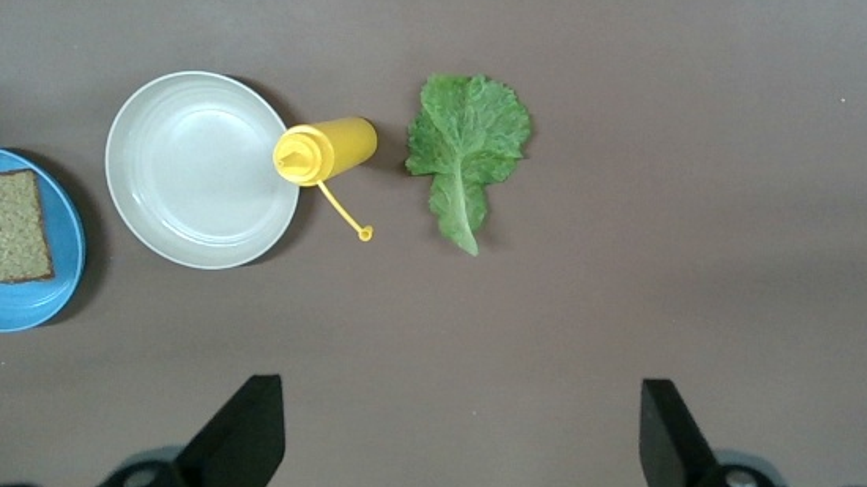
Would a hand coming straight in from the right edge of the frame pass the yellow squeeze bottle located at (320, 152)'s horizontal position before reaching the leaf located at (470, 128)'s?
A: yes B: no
B
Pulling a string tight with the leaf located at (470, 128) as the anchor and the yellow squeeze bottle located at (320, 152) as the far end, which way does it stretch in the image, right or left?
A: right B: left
B
